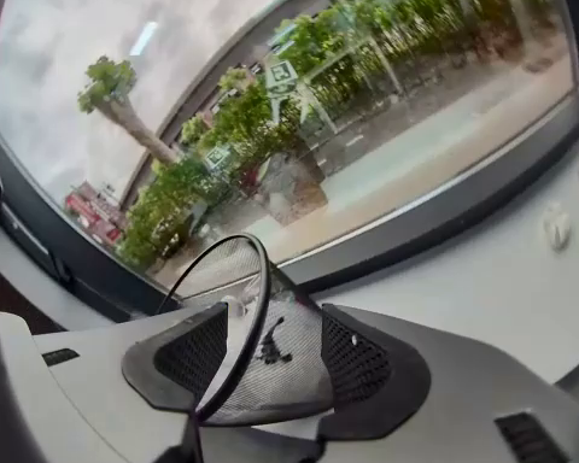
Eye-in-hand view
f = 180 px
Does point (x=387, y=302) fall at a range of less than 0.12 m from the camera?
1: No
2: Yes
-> 1: No
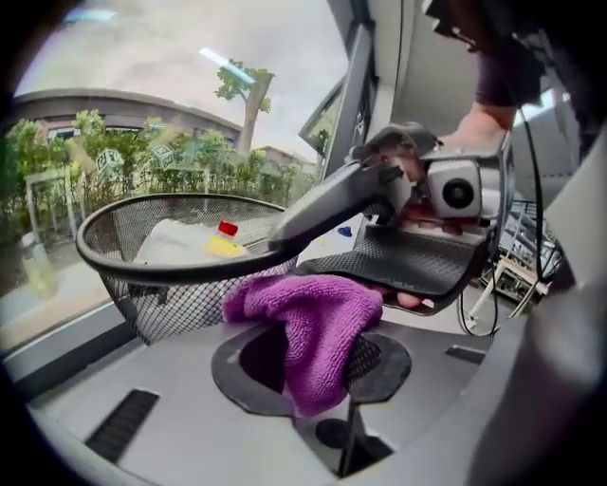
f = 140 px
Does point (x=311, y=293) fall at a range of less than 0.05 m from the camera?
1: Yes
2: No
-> 2: No
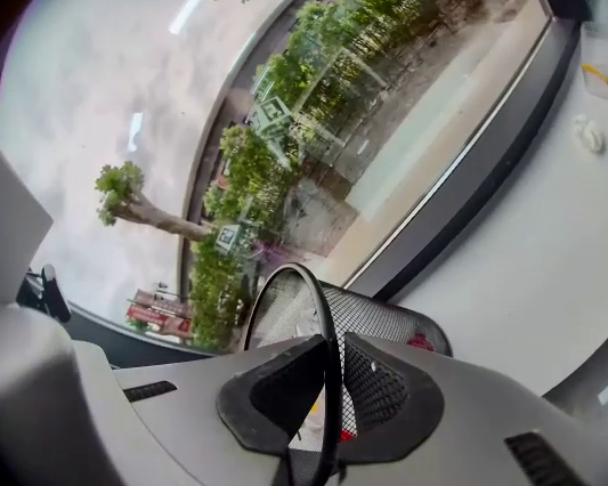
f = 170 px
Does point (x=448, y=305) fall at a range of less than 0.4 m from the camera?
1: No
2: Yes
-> 2: Yes
